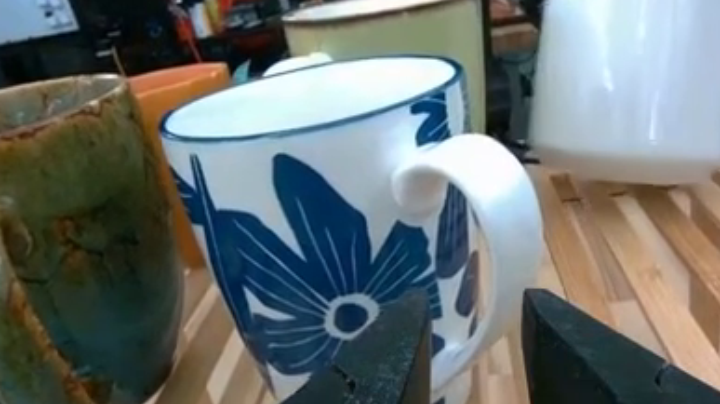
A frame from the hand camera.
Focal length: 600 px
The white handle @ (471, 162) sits 0.131 m from the camera.
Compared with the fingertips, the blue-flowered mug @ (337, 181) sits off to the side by 0.029 m to the left.
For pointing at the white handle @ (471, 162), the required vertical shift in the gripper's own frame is up.
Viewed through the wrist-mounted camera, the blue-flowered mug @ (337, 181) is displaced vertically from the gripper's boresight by 0.015 m up.
